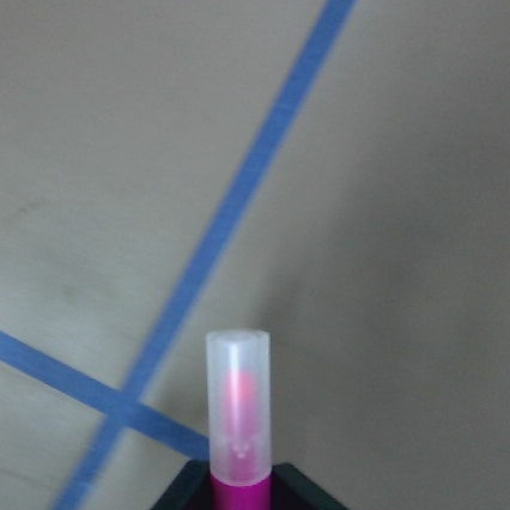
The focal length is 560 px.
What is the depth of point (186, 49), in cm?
21.0
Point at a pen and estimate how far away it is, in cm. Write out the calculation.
Pixel: (237, 352)
Endpoints: (209, 452), (269, 451)
Size in the image = sqrt((269 - 209)^2 + (452 - 451)^2) = 60 px
Actual size: about 1.5 cm
Depth = focal length * actual size / size in the image = 560 * 1.5 / 60 = 14.0 cm
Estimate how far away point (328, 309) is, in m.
0.213
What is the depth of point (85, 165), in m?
0.211
